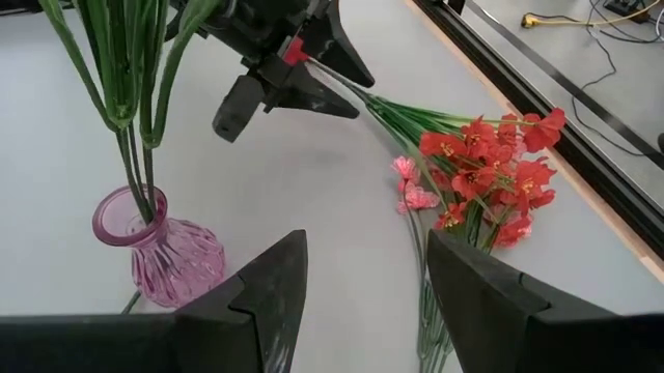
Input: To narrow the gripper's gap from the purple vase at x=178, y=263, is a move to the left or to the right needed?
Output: left
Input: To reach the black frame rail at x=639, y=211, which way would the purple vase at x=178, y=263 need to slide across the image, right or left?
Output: right
